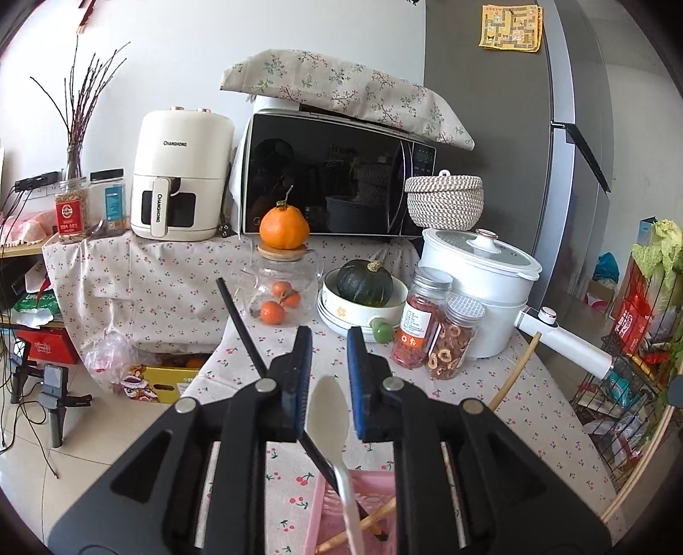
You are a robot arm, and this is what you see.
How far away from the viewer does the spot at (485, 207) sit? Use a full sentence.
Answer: Along the camera's viewing axis, the spot at (485, 207) is 25.1 in out.
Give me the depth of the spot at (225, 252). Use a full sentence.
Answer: Seen from the camera, the spot at (225, 252) lies at a depth of 21.2 in.
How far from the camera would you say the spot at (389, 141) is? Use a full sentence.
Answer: The camera's distance to the spot at (389, 141) comes out to 20.8 in.
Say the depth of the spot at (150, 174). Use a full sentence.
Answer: Along the camera's viewing axis, the spot at (150, 174) is 16.9 in out.
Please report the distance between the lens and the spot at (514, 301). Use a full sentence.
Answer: The camera's distance to the spot at (514, 301) comes out to 13.0 in.
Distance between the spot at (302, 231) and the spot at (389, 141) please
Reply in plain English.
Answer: Straight-line distance, the spot at (302, 231) to the spot at (389, 141): 12.1 in.
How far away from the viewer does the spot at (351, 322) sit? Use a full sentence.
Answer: The spot at (351, 322) has a depth from the camera of 15.6 in.
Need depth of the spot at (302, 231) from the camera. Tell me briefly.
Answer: The depth of the spot at (302, 231) is 16.2 in.
